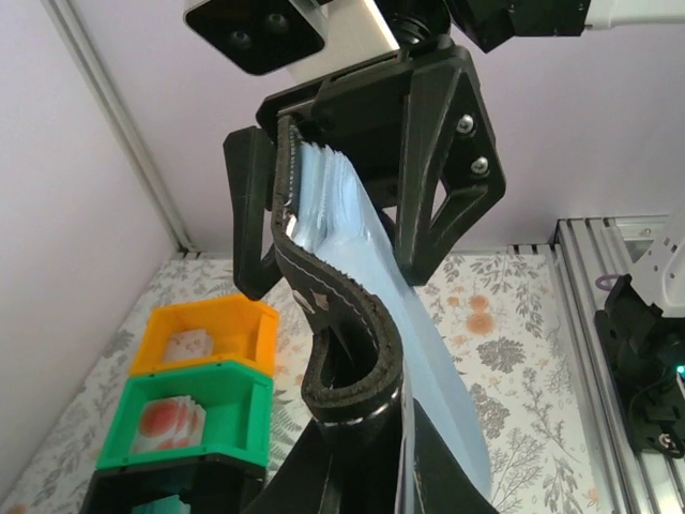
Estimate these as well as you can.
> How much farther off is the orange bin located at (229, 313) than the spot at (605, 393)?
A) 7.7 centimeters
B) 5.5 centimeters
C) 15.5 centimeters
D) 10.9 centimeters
C) 15.5 centimeters
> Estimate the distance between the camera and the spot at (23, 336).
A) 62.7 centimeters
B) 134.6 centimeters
A) 62.7 centimeters
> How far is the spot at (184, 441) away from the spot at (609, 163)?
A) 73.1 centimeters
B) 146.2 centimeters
A) 73.1 centimeters
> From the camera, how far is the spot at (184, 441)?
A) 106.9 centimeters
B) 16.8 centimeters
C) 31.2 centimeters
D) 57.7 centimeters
D) 57.7 centimeters
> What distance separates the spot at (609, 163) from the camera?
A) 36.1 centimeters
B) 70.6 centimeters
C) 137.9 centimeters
B) 70.6 centimeters
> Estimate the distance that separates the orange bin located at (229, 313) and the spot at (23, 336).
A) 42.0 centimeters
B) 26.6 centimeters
B) 26.6 centimeters
